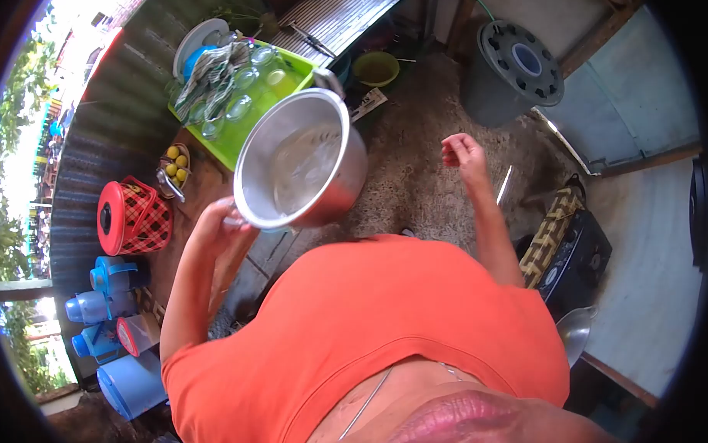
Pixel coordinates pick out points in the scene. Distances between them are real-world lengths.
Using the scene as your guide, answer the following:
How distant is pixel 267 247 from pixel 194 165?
70.4 cm

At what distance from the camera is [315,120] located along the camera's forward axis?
453mm

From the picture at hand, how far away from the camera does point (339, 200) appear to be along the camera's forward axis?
0.340m

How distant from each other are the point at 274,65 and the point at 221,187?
14.79 inches

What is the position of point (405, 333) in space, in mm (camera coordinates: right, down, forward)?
(44, 96, 183)

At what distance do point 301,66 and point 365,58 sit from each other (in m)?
0.671

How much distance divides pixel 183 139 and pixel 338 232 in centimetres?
100.1

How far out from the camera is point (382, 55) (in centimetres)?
98.5

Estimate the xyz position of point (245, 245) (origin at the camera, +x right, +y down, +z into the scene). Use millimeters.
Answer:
(-305, 70, 618)

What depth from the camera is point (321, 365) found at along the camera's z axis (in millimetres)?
155

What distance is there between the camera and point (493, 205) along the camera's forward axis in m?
0.347

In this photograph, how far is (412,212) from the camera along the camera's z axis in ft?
4.466

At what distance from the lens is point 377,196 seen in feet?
4.599

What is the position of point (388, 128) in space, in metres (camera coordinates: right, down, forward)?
(0.219, -0.576, 1.386)

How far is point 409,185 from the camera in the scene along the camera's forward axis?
53.96 inches

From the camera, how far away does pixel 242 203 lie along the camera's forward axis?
0.368m

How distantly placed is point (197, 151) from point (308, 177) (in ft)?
1.521

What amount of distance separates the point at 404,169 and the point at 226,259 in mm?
1110
